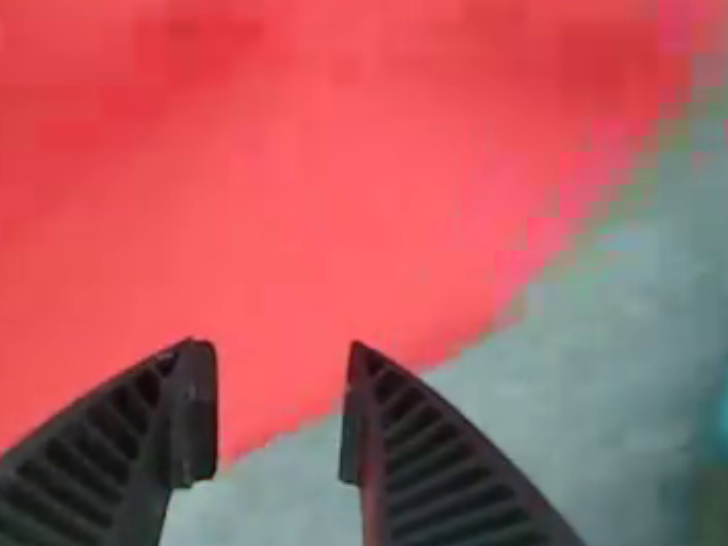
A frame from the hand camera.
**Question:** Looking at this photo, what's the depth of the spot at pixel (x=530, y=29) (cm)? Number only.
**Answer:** 23.2

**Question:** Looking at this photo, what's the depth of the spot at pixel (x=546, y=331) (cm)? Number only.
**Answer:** 25.2

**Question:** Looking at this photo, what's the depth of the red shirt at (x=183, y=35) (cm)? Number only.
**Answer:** 22.4

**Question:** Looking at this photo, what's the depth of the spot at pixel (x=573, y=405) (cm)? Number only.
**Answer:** 25.9

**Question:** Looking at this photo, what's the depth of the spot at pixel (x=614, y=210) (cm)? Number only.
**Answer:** 24.5

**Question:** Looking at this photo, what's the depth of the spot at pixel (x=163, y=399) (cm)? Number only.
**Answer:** 11.4

